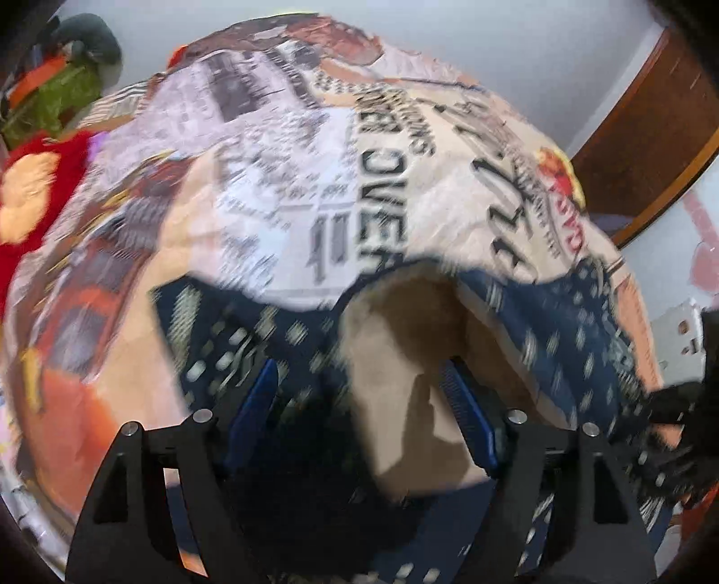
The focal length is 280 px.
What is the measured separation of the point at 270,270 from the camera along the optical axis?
0.23 m

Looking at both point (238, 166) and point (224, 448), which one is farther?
point (238, 166)

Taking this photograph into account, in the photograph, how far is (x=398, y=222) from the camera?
235mm

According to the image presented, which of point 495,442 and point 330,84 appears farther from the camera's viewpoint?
point 330,84

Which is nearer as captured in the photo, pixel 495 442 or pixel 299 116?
pixel 495 442

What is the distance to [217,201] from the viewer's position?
8.55 inches

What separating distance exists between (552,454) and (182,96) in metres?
0.49

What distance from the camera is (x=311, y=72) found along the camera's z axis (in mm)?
331

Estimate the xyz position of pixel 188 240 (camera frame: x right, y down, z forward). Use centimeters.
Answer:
(-14.9, -4.2, 20.3)

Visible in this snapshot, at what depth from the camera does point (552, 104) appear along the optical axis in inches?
47.55

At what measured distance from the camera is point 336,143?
23.5 centimetres

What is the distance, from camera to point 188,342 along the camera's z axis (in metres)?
0.16

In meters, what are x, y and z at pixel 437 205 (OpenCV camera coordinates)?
(0.070, -0.075, 0.237)

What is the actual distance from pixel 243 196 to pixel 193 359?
5.93 inches

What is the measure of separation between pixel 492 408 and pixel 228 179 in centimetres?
26.1

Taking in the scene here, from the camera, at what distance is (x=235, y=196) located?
22.5cm

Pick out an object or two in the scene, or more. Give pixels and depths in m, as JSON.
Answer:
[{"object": "navy garment", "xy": [252, 333], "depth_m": 0.181}, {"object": "bedsheet", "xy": [287, 189], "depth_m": 0.234}]

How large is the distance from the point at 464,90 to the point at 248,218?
48.1 centimetres
